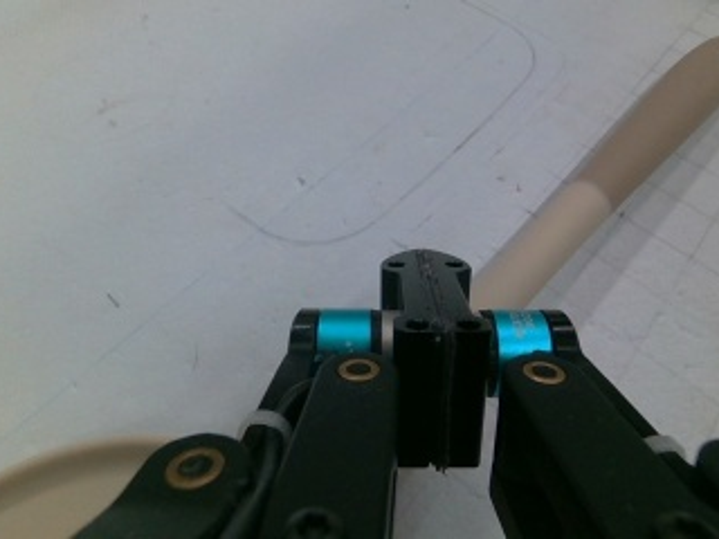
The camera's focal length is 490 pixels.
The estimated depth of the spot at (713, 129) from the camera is 17.5 cm.
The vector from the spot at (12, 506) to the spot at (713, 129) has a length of 23.3 cm.
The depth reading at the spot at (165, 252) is 14.3 cm.
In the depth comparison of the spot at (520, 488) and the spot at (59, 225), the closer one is the spot at (520, 488).
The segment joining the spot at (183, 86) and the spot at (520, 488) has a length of 17.4 cm.
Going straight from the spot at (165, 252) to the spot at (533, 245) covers 10.4 cm.
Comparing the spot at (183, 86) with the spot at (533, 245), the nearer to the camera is the spot at (533, 245).
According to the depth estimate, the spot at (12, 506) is 9.2 cm from the camera.
